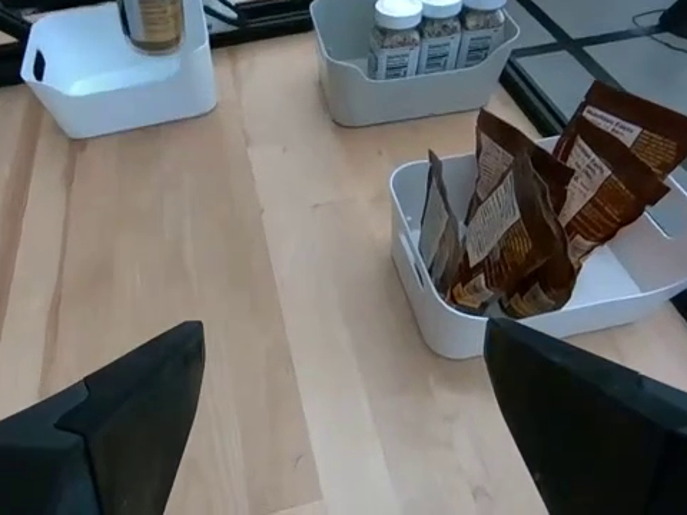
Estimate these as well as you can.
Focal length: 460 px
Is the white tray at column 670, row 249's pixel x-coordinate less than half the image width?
no
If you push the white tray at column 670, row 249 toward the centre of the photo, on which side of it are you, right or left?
right
